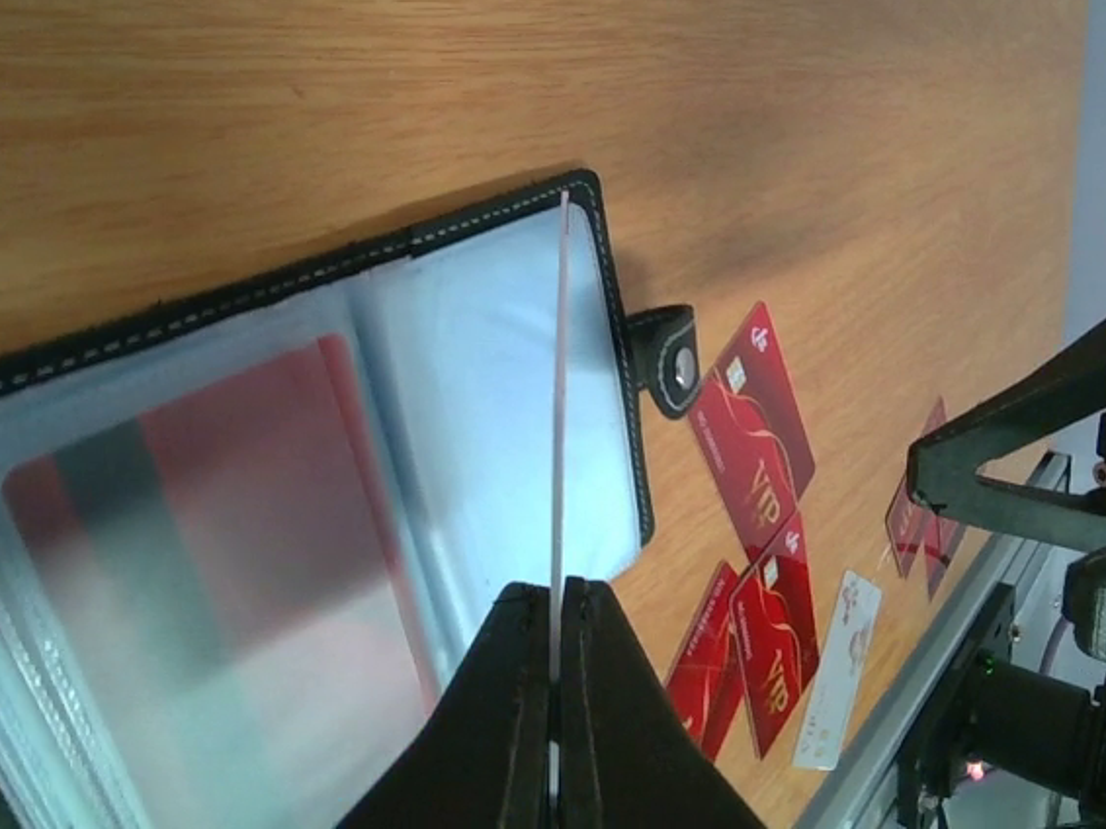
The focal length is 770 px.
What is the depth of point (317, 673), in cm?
13.4
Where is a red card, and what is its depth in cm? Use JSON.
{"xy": [772, 603], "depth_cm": 28.2}
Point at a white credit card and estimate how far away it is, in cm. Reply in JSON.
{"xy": [823, 730], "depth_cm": 33.6}
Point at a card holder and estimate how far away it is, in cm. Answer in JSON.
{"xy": [237, 515], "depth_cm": 12.0}
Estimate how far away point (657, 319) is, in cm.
17.7
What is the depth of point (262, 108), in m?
0.127
